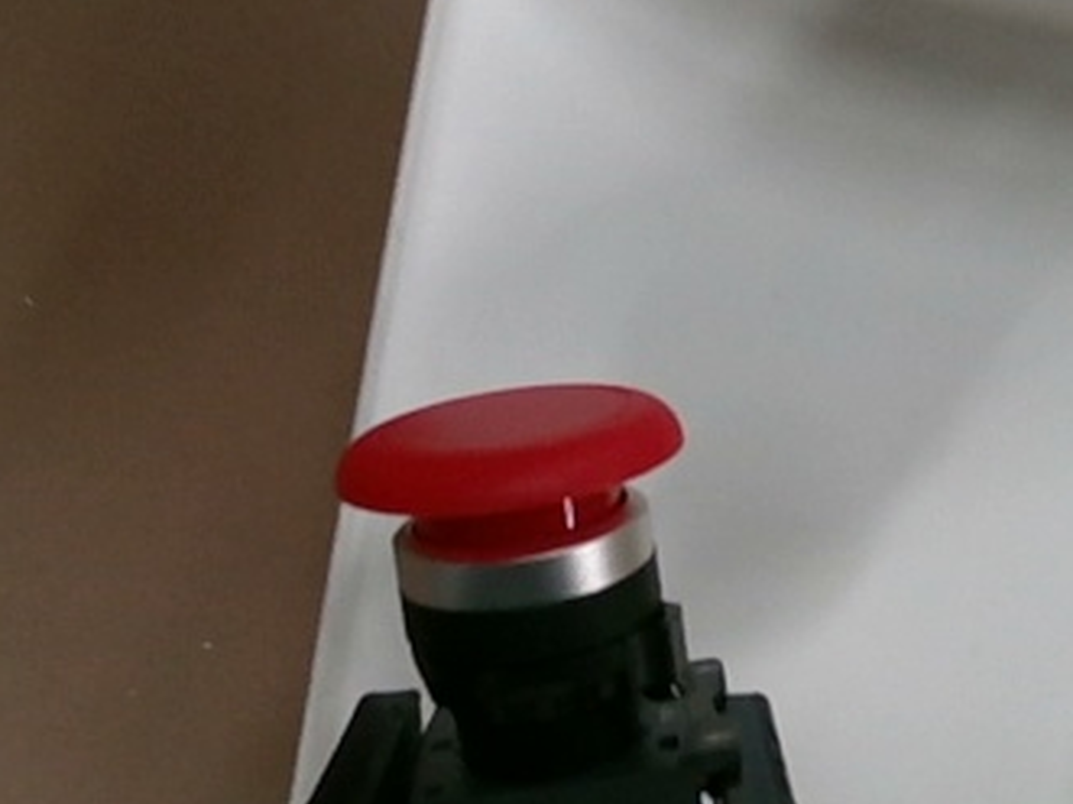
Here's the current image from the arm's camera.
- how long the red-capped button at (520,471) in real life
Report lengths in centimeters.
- around 3.6 cm
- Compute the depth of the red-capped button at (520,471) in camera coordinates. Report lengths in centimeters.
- Maybe 12.6 cm.
